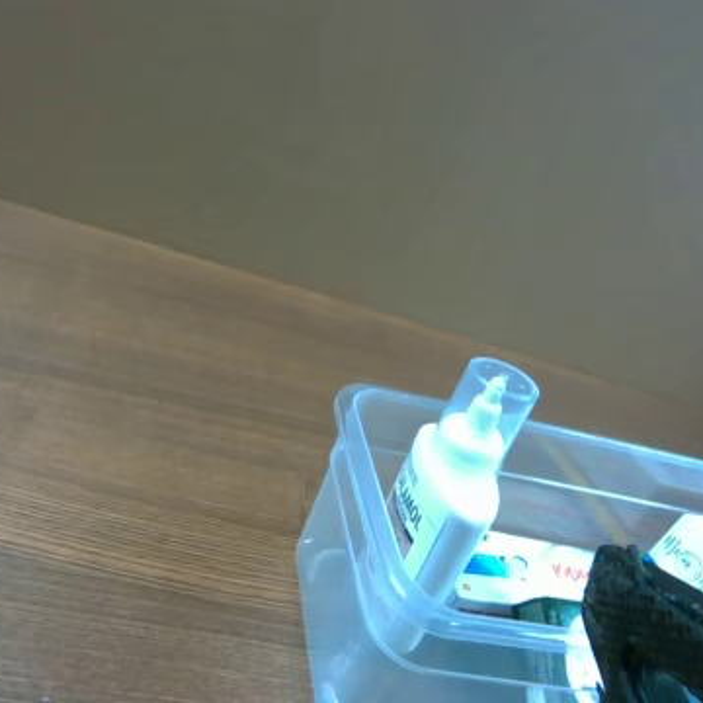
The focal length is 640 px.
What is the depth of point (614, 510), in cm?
36.4
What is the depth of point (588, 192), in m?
0.586
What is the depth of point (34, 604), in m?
0.263
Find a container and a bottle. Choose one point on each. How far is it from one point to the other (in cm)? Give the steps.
Container: at (598, 491), depth ≈ 35.4 cm
Bottle: at (446, 489), depth ≈ 24.8 cm
Offset across the image ≈ 11.6 cm
Depth offset = 35.4 - 24.8 = 10.6 cm
Straight-line distance = √(offset across the image² + depth offset²) = √(11.6² + 10.6²) = 15.7 cm
